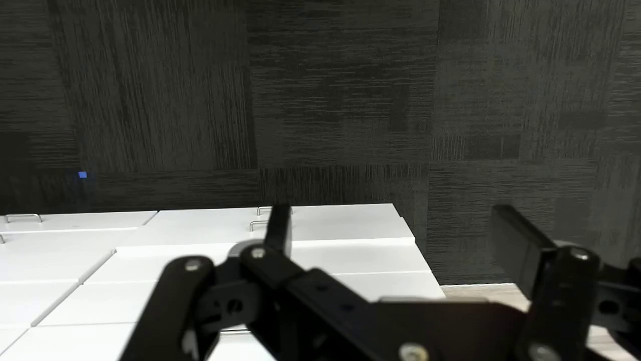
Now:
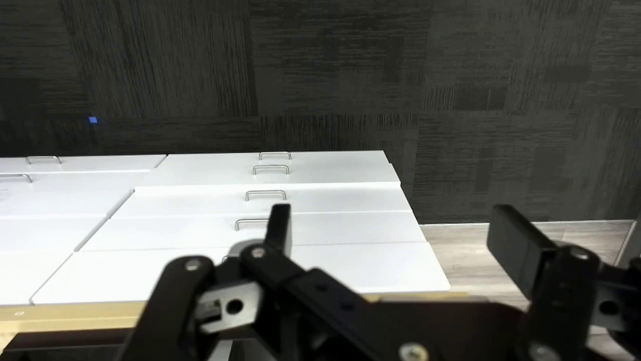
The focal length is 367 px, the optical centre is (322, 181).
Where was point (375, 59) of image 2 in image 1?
[380, 108]
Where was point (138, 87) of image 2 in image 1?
[132, 140]
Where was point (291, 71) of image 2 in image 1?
[293, 121]
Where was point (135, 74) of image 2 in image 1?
[130, 127]
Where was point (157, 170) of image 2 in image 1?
[145, 228]
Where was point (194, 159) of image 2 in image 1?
[187, 215]
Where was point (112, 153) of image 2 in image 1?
[100, 210]
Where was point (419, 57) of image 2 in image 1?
[426, 105]
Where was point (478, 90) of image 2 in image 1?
[490, 138]
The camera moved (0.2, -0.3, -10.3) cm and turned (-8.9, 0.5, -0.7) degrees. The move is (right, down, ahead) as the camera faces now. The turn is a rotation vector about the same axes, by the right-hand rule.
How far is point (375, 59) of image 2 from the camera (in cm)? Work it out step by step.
Same point in image 1: (380, 108)
Lens distortion: small
Without the rotation = (380, 108) rotated by (8.9, -0.5, 0.7) degrees = (381, 47)
Shift in y = 47 - 59 = -12 px
Pixels from centre = 47 - 181 = -134 px
Depth = (focal length * move down - pixels from centre * move ahead) / shift = (367 * (-0.3) - (-134) * (-10.3)) / (-12) = (-110.1 - 1380.2) / (-12) = -1490.3 / (-12) = 124.2 cm
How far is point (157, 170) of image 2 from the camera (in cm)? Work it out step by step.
Same point in image 1: (145, 228)
Lens distortion: small
Without the rotation = (145, 228) rotated by (8.9, -0.5, 0.7) degrees = (142, 169)
Shift in x = 142 - 157 = -15 px
Pixels from centre = 142 - 322 = -180 px
Depth = (focal length * move right - pixels from centre * move ahead) / shift = (367 * 0.2 - (-180) * (-10.3)) / (-15) = (73.4 - 1854) / (-15) = -1780.6 / (-15) = 118.7 cm
